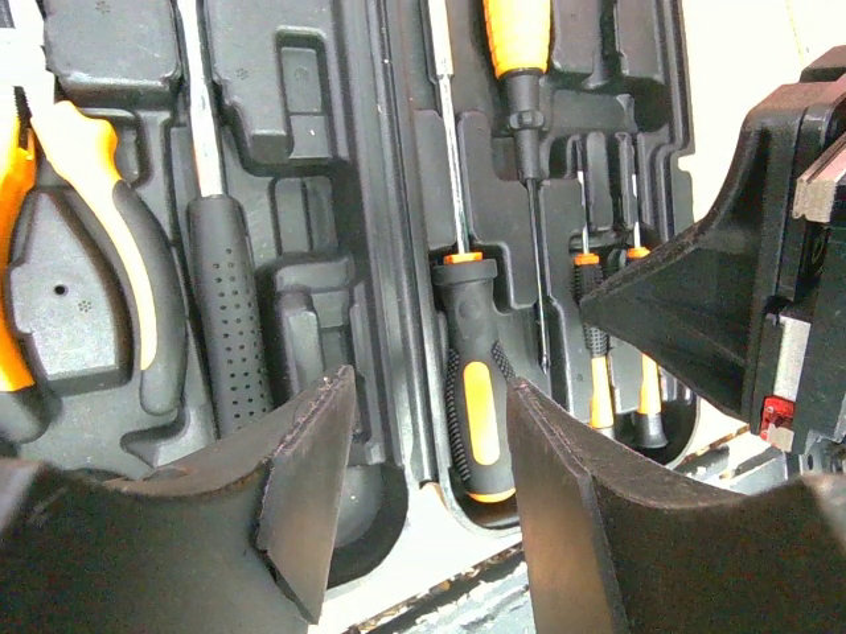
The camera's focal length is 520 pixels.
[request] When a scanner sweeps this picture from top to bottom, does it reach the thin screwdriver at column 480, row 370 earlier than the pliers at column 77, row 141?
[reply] no
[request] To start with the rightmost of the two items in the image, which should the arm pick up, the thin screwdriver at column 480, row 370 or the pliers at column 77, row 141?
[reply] the thin screwdriver
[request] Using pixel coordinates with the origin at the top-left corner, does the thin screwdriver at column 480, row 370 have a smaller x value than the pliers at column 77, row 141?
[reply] no
